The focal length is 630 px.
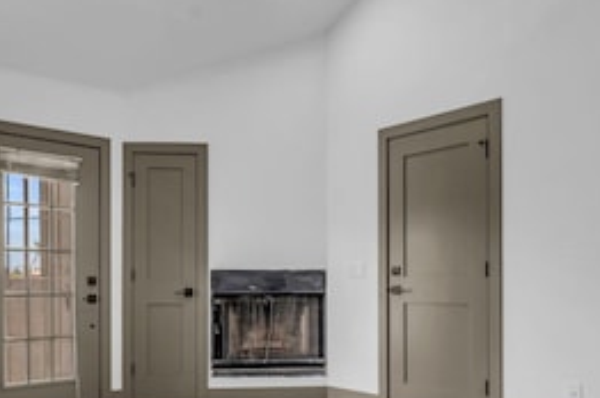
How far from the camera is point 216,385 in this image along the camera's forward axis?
499cm

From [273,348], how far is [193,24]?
258 cm

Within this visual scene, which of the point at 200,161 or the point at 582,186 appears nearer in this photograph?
the point at 582,186

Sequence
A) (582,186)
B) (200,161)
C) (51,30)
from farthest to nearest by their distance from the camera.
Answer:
(200,161)
(51,30)
(582,186)

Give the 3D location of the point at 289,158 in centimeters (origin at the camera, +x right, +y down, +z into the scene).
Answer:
(-10, -30, 538)

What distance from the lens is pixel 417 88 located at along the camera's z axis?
188 inches

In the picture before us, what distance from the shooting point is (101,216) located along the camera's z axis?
4.96m

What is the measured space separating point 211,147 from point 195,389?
1981mm

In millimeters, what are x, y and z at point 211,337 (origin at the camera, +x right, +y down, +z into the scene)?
(-725, 1140, 5025)

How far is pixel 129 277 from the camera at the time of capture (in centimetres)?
500

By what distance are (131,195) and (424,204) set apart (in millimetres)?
2298

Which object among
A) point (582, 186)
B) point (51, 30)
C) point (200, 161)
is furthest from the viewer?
point (200, 161)

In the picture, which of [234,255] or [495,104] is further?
[234,255]

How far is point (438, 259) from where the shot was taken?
14.7 ft

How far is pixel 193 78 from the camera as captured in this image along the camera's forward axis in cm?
535

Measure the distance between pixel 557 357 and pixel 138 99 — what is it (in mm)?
3649

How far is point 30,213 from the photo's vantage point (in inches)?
182

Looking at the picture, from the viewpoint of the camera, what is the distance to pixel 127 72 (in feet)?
16.3

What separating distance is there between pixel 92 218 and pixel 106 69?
1119 mm

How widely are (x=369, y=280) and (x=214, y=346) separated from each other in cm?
137

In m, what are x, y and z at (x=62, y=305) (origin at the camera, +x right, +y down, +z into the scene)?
(-1.80, 0.82, 4.69)

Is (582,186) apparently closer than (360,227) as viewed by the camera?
Yes

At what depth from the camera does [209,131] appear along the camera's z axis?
5297mm
